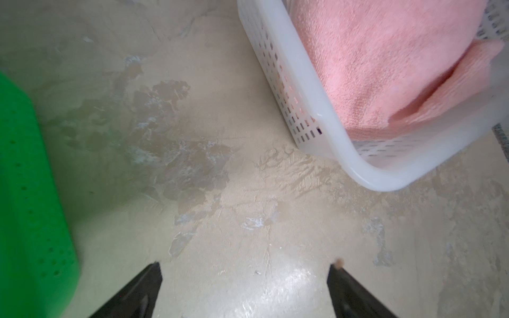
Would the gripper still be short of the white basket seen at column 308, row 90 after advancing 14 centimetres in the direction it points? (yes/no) no
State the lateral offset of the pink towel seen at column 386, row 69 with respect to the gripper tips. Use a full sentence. To be in line with the pink towel seen at column 386, row 69, the fingertips should slide 12 centimetres right.
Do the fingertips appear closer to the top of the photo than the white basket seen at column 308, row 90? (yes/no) No.
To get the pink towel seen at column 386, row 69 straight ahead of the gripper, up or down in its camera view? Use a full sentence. In the camera picture, the vertical way to aim at the pink towel seen at column 386, row 69 is up.
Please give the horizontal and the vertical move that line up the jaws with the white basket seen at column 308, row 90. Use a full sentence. In the wrist camera view, aligning the jaws with the white basket seen at column 308, row 90 takes a move of 4 centimetres right and 7 centimetres up.
